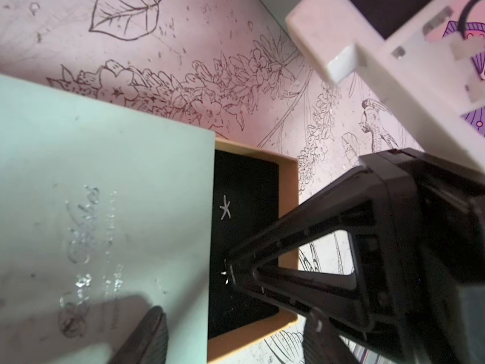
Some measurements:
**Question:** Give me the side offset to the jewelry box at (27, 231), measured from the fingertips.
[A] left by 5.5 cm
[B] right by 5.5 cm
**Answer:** A

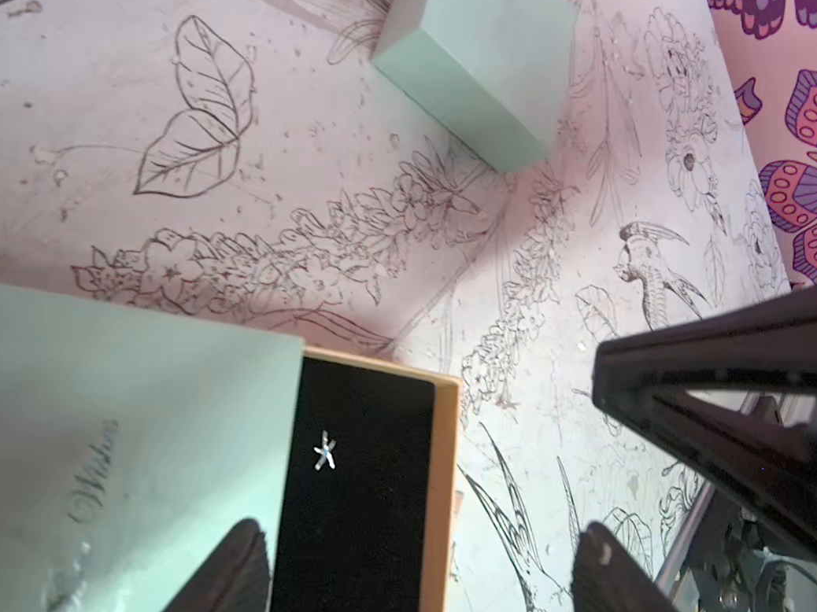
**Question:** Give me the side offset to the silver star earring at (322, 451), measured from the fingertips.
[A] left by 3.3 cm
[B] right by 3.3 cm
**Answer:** A

